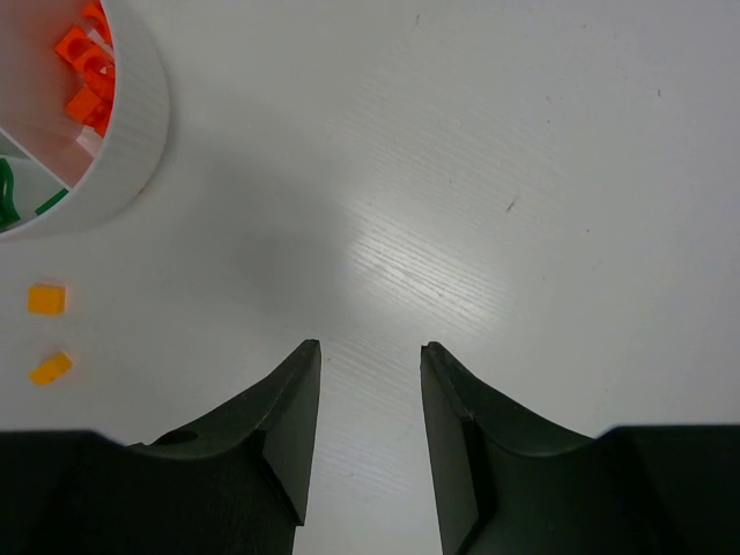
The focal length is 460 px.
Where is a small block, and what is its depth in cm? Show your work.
Position in the image: (47, 300)
Edges: (46, 285), (46, 315)
Size in the image = 315 - 285 = 30 px
True size ~ 1.8 cm
Depth = focal length * true size / size in the image = 460 * 1.8 / 30 = 27.6 cm
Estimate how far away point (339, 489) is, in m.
0.33
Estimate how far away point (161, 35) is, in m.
0.27
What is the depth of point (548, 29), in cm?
29.4
